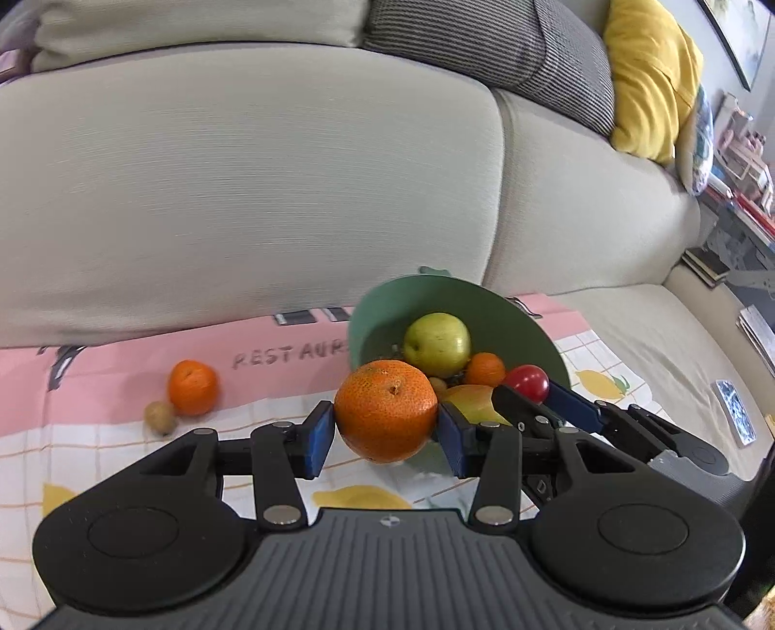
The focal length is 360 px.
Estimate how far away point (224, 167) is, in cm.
29.6
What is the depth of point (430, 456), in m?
0.242
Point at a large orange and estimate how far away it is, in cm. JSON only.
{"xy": [386, 403], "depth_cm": 13.1}
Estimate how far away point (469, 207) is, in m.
0.440
